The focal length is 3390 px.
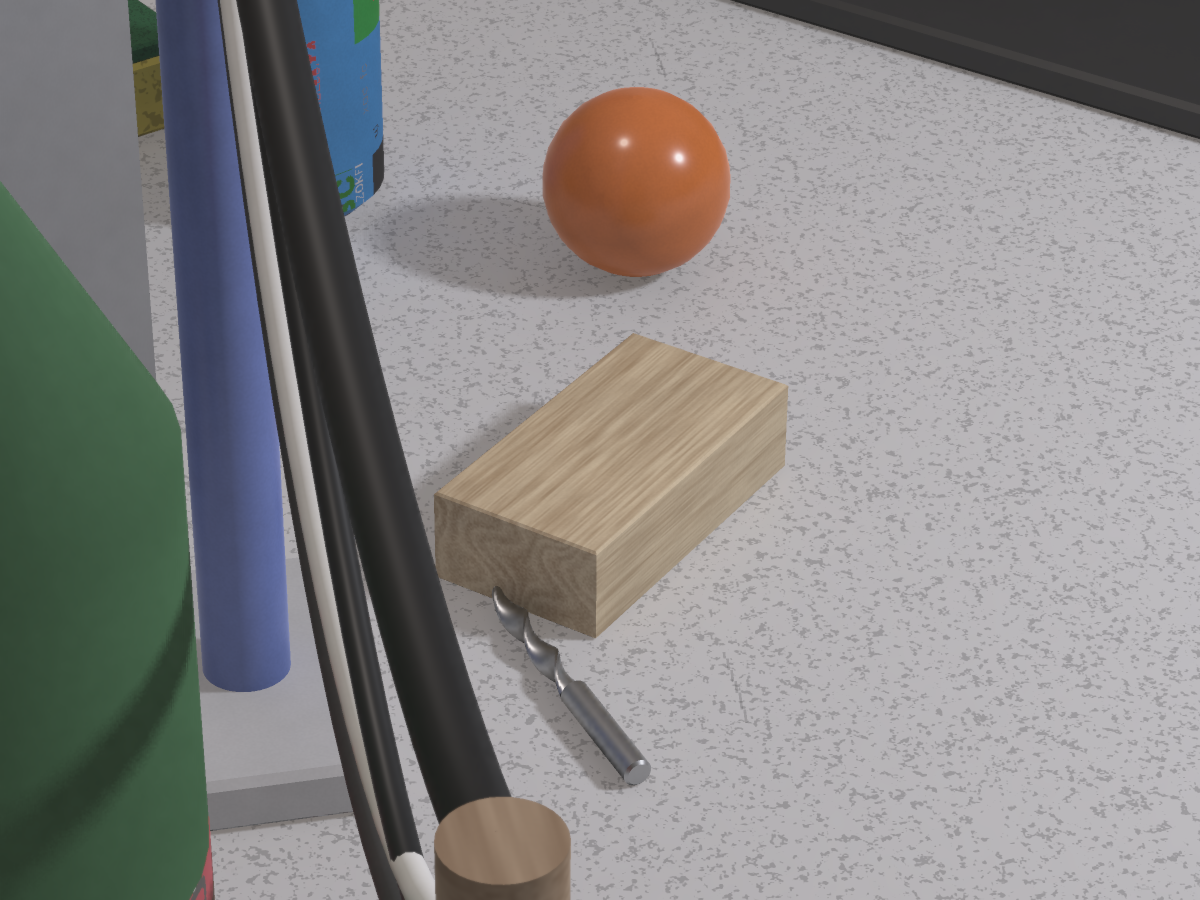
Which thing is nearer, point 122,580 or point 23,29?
point 122,580

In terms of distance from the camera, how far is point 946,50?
114.5 centimetres

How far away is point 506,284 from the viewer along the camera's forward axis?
102.4 centimetres

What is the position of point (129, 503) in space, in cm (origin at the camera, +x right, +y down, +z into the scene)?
(-7.0, 0.8, 50.4)

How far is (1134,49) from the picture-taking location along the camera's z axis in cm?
113.4

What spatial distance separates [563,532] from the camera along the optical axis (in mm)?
866

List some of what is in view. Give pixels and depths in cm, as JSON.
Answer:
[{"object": "ball", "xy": [636, 181], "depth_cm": 99.1}]

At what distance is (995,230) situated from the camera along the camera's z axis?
3.459 feet

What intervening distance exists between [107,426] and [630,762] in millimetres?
336

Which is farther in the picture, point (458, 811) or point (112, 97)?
point (112, 97)

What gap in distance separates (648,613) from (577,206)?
164 millimetres

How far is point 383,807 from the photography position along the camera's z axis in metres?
0.559

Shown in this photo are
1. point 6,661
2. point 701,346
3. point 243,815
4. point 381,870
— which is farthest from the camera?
point 701,346

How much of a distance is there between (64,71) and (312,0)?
16.0 centimetres

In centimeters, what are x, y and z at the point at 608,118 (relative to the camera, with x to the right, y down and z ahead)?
(0.2, -9.8, 99.8)

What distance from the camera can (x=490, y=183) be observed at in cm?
107.7

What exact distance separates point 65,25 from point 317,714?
18.5cm

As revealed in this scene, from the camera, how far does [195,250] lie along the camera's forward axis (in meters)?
0.762
